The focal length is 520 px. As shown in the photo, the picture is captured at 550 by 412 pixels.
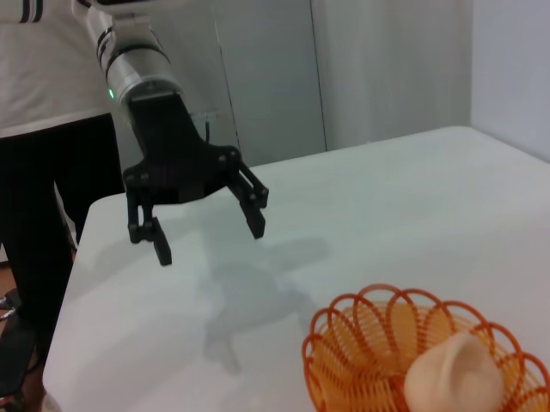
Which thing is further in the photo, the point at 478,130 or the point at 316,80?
the point at 316,80

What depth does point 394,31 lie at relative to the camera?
130.0 centimetres

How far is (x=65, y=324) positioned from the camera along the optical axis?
491 mm

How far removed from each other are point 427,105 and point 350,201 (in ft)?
2.193

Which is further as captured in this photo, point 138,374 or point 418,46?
point 418,46

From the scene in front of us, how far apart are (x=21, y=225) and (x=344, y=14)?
43.29 inches

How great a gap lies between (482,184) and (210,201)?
352 millimetres

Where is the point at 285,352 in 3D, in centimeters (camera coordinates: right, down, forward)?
(0.4, 11.7, 42.1)

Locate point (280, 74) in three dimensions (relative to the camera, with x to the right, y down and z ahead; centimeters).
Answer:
(-0.1, -52.2, 204.0)

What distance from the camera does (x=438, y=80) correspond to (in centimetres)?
115.2

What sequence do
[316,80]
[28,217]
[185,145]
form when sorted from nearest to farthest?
[185,145], [28,217], [316,80]

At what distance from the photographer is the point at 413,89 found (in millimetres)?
1278

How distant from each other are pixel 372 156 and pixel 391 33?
2.172 ft

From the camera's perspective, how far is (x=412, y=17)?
1.199 m

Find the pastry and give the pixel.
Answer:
(454, 373)

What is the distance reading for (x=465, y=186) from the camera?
2.162ft

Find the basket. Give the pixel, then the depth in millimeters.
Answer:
(360, 344), 365 millimeters

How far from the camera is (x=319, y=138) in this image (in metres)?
2.178

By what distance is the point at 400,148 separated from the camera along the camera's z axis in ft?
2.644
